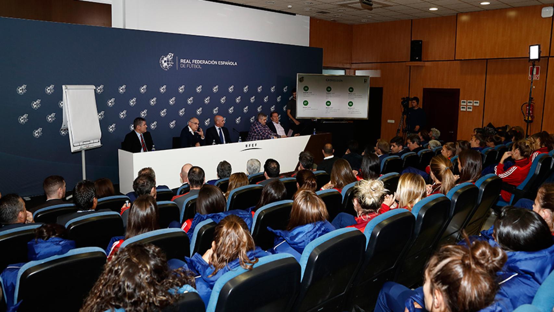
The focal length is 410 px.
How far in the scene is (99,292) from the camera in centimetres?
160

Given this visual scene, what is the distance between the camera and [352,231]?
7.55 ft

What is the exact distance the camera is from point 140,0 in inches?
306

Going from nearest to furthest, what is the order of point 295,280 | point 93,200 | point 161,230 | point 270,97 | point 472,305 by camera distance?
point 472,305, point 295,280, point 161,230, point 93,200, point 270,97

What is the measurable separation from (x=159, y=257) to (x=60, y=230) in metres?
1.16

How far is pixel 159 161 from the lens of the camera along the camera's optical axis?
6645 mm

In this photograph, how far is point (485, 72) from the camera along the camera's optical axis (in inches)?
401

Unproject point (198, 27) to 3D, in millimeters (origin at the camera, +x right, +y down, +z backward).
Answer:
(-1674, -2745, -8859)

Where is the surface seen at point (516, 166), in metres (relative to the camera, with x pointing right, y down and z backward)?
(3.01, 0.14, -5.21)

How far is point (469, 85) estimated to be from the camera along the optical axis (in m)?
10.5

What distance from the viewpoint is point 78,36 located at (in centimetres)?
695

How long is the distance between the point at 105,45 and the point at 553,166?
282 inches

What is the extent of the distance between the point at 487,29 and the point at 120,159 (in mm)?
8828

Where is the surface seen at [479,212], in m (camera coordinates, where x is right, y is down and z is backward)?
(1.92, 0.54, -3.91)

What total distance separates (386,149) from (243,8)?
17.0 feet

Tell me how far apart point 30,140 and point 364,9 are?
771 cm

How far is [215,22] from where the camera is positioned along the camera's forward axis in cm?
914

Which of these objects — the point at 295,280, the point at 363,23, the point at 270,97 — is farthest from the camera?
the point at 363,23

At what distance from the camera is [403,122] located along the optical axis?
11.8 metres

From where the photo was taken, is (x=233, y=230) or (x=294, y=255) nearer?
(x=233, y=230)

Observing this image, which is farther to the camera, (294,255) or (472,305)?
(294,255)

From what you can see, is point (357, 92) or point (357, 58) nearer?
point (357, 92)

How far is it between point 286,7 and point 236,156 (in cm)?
422
